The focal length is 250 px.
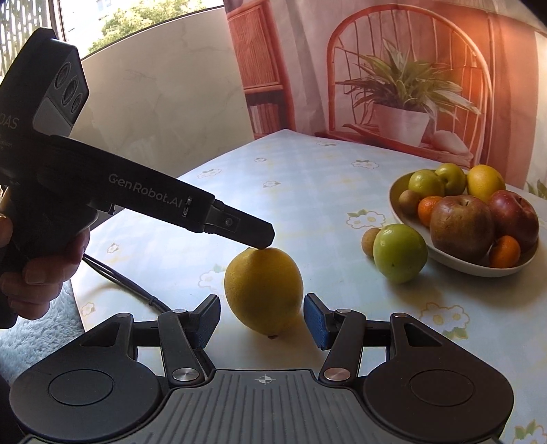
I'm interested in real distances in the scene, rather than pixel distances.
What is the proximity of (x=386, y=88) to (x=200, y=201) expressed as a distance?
21.83 inches

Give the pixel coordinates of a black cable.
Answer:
(117, 276)

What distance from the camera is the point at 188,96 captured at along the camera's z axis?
0.900 m

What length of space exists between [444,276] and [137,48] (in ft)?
3.750

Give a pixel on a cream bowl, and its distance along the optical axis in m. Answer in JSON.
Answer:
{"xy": [394, 205], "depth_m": 0.257}

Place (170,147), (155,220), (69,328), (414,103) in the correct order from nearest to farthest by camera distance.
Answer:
(69,328) → (155,220) → (414,103) → (170,147)

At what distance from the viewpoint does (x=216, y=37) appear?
79.4 centimetres

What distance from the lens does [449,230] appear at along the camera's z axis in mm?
178

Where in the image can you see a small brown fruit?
(369, 241)

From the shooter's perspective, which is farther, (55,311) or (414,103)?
(414,103)

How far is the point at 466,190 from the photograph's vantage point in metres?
0.259

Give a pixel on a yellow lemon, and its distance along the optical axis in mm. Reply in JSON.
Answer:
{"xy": [264, 291], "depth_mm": 133}

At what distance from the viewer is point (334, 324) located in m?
0.092

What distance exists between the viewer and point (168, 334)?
0.072 metres

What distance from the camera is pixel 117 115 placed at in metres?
0.846

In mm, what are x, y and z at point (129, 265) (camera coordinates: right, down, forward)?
(-174, 51, 275)

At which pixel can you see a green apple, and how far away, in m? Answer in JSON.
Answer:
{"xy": [400, 253], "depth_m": 0.176}

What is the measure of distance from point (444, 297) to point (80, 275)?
0.414 metres

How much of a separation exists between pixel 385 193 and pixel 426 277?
0.151 meters

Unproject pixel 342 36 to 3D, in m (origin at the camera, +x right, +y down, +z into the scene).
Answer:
(0.165, -0.434, 0.470)

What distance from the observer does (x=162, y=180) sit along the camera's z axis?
0.098m

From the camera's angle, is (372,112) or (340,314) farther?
(372,112)
